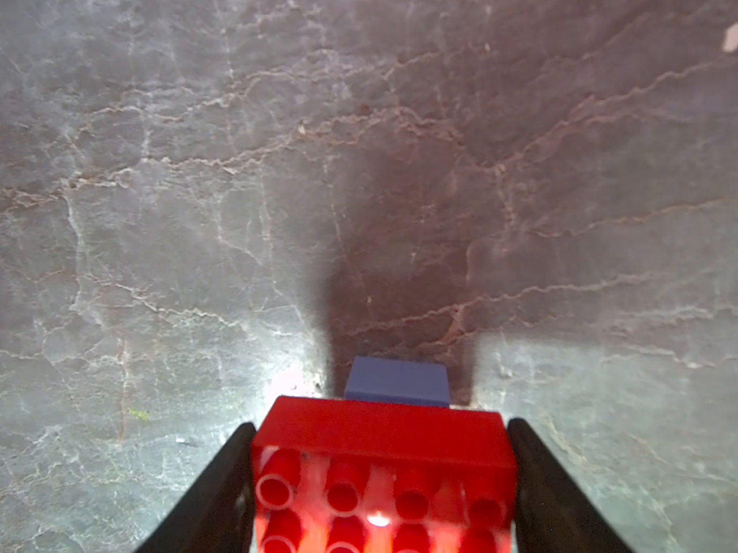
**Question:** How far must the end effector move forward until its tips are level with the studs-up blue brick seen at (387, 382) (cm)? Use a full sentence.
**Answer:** The remaining forward travel before the fingers are even with the studs-up blue brick seen at (387, 382) is 1.8 centimeters.

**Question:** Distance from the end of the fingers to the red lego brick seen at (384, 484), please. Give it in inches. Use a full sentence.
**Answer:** The gap from the gripper tips to the red lego brick seen at (384, 484) is around 0.5 inches.

